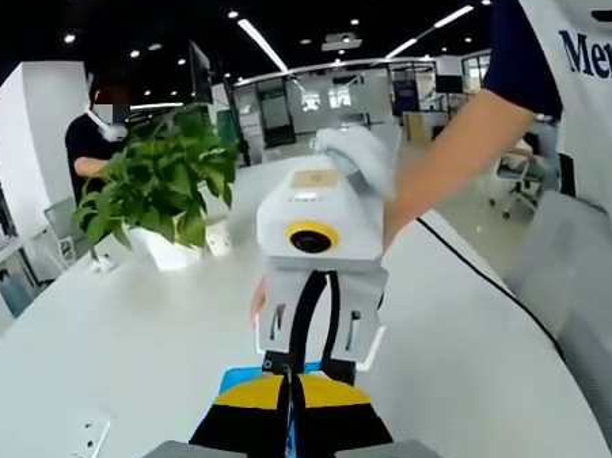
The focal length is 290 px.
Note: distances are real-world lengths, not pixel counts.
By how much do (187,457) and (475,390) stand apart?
0.307 metres

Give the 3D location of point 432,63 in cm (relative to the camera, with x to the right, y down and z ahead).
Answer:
(265.7, -347.2, 481.3)

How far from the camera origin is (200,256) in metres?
0.642

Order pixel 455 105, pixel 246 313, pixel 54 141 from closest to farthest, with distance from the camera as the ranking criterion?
pixel 246 313 < pixel 54 141 < pixel 455 105

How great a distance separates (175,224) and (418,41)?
5.928m

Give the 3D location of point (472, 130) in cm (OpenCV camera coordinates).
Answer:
(17.4, -10.4, 24.9)

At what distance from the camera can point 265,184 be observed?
119.1 cm

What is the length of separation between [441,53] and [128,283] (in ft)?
21.314

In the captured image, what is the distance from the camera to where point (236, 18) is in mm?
3096

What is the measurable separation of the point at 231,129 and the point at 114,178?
1294 mm

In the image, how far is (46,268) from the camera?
6.142 ft

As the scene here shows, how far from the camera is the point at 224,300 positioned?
0.475 m

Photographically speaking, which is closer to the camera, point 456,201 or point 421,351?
point 421,351

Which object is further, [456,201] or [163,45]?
[163,45]

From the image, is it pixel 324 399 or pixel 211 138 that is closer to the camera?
pixel 324 399

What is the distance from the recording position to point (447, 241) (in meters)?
0.521

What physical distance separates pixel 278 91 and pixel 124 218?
545.9 centimetres

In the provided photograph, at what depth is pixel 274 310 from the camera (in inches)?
7.47

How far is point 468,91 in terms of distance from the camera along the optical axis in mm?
4490

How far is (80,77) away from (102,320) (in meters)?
3.516

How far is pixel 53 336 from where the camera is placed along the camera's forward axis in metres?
0.406

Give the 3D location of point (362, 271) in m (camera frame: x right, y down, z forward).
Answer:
(0.038, 0.028, 0.188)

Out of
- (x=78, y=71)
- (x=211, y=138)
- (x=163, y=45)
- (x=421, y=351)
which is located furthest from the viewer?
(x=163, y=45)
